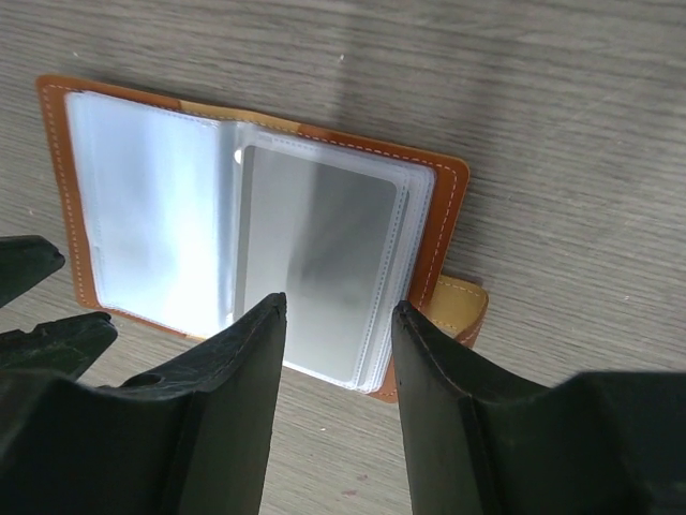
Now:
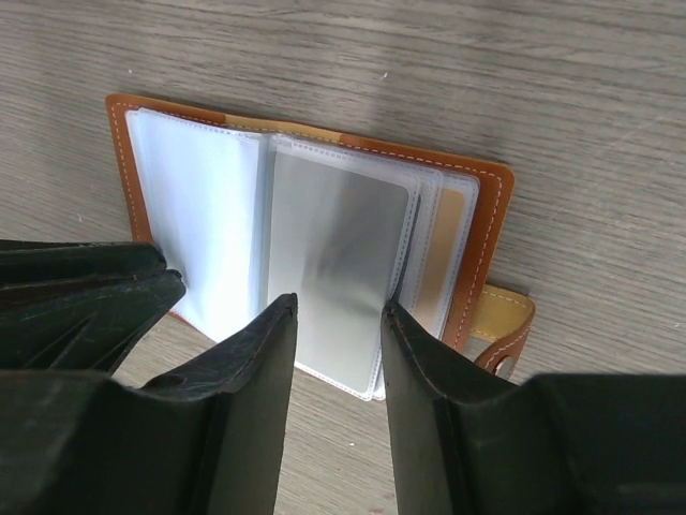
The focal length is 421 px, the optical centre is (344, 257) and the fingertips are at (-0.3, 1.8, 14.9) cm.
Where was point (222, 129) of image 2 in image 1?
[177, 114]
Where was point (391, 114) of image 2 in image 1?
[349, 96]
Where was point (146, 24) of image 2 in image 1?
[90, 3]
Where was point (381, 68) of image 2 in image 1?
[337, 50]
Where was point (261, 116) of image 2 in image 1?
[217, 102]
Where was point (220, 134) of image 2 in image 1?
[176, 120]
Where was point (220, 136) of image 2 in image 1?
[177, 123]
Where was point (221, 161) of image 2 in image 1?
[176, 147]
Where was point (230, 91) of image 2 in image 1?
[184, 75]
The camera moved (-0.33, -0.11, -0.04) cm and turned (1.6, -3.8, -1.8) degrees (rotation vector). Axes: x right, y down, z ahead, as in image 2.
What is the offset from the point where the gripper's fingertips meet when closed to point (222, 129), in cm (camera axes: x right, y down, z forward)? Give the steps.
In image 1: (177, 114)
Lens distortion: small
With the camera's turn undone = (177, 114) rotated by (-1.6, 3.8, 1.8) degrees = (214, 126)
Shift in x = 214 - 222 = -8 px, too small to triangulate
Depth by eye: about 14.7 cm
Right of the camera = (x - centre x) * depth / focal length = (222 - 344) * 14.7 / 421 = -4.3 cm
Down from the camera = (y - centre y) * depth / focal length = (129 - 257) * 14.7 / 421 = -4.5 cm
From the fingertips = (right, down, depth) - fingertips = (-4.3, -4.5, 14.7) - (-0.3, 1.8, 14.9) = (-4.0, -6.3, -0.2) cm
Would closing now pinch that exact spot? no
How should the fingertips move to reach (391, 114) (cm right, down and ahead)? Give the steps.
In image 1: (349, 96)
Lens distortion: small
With the camera's turn undone = (349, 96) rotated by (-1.6, 3.8, 1.8) degrees = (382, 109)
Shift in x = 382 - 391 = -9 px, too small to triangulate
Depth by eye: about 13.6 cm
Right of the camera = (x - centre x) * depth / focal length = (391 - 344) * 13.6 / 421 = 1.5 cm
Down from the camera = (y - centre y) * depth / focal length = (114 - 257) * 13.6 / 421 = -4.6 cm
From the fingertips = (right, down, depth) - fingertips = (1.5, -4.6, 13.6) - (-0.3, 1.8, 14.9) = (1.8, -6.4, -1.3) cm
Would closing now pinch that exact spot? no
